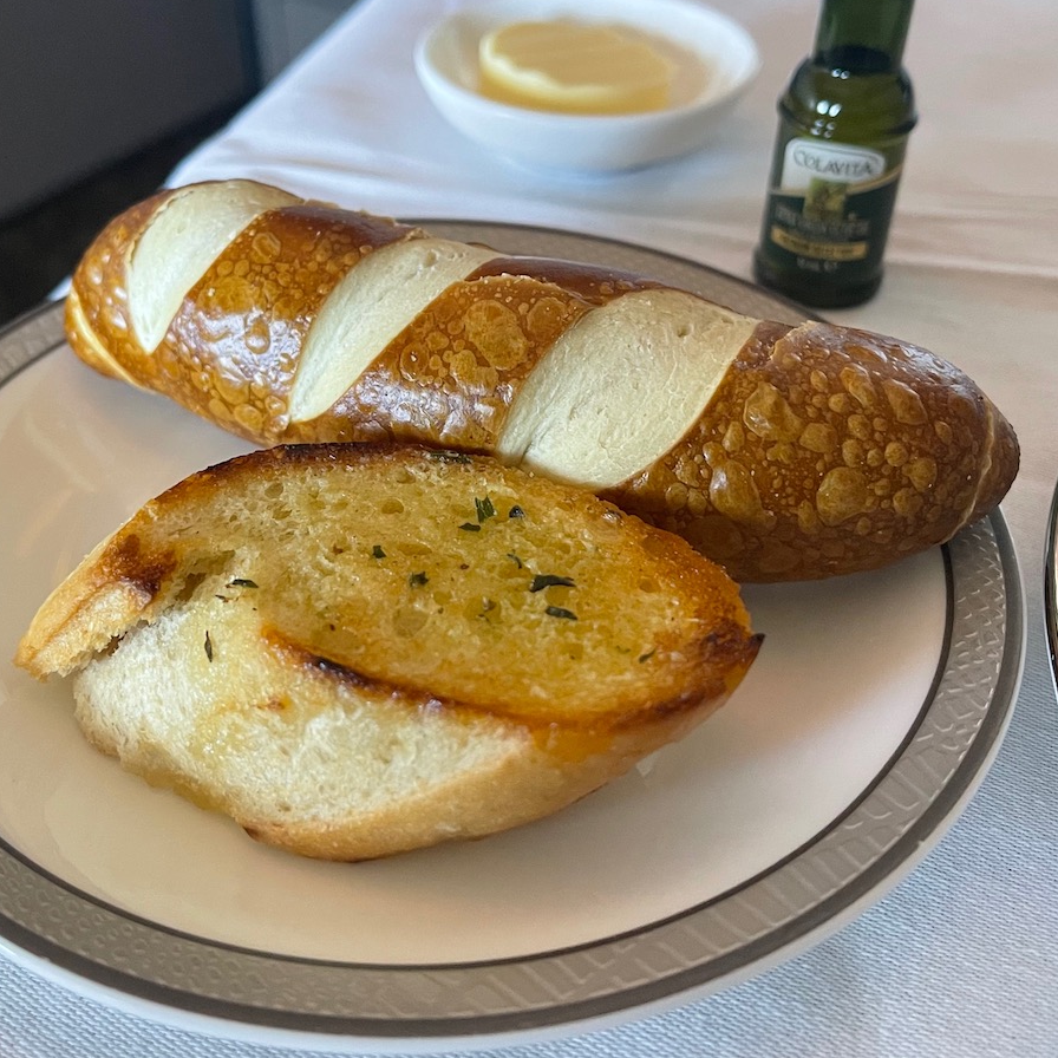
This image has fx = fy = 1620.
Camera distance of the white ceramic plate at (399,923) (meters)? ~0.206 meters
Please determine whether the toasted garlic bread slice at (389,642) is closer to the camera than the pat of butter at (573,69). Yes
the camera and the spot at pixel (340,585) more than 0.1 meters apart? Yes
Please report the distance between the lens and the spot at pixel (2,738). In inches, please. ~9.0 inches
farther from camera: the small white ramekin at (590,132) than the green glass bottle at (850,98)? Yes
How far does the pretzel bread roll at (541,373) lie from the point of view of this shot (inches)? ~9.9 inches
